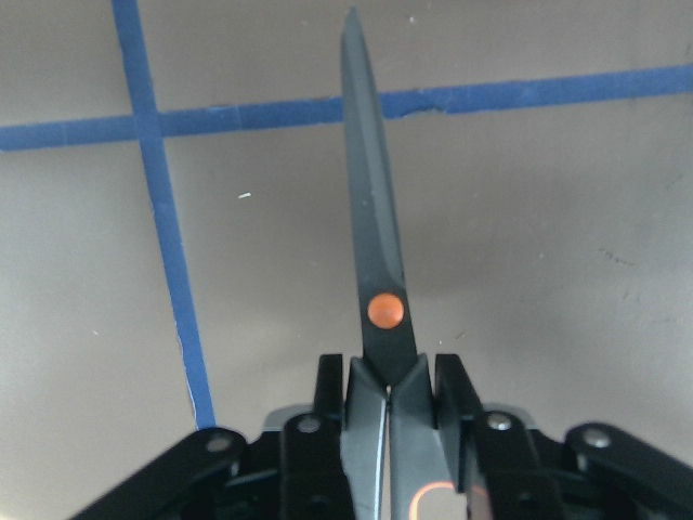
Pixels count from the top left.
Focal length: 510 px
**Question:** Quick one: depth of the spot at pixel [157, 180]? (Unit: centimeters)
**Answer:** About 20.9 centimeters

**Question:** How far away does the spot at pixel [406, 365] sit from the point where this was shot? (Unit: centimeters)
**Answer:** About 14.7 centimeters

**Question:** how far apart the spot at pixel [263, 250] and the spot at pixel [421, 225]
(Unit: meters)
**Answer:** About 0.068 meters

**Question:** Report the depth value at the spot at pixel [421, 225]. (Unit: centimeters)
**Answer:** About 21.1 centimeters

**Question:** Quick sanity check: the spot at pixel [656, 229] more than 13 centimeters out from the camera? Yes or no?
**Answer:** Yes

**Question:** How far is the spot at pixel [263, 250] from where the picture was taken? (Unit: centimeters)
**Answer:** About 21.6 centimeters

